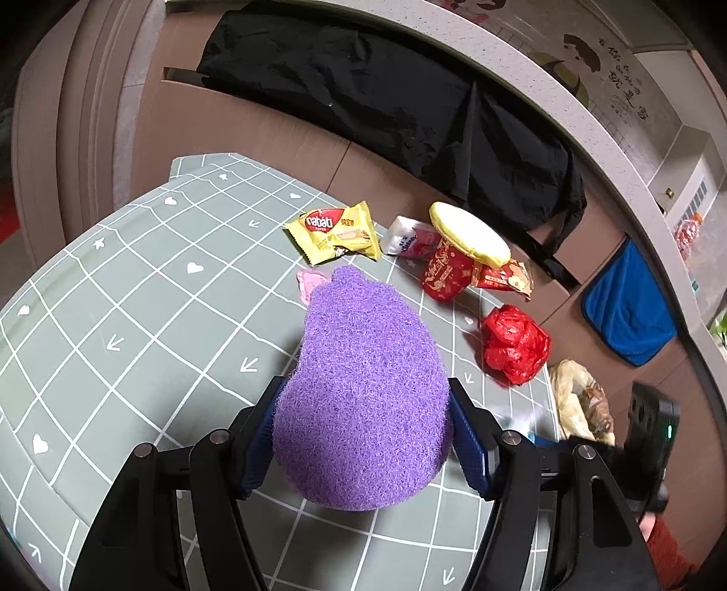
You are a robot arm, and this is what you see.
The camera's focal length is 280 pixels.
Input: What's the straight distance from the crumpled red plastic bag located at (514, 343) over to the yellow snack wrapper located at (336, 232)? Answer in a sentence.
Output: I'd say 0.234 m.
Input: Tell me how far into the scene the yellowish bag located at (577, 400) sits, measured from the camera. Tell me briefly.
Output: Maybe 0.334 m.
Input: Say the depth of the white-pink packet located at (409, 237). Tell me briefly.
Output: About 0.344 m from the camera.
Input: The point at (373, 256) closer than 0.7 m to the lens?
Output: Yes
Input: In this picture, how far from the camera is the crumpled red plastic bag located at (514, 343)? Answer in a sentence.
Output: That's 0.269 m.
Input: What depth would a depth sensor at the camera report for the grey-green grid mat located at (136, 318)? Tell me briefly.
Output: Maybe 0.153 m.
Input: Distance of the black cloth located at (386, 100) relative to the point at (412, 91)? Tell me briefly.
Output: Roughly 0.036 m.
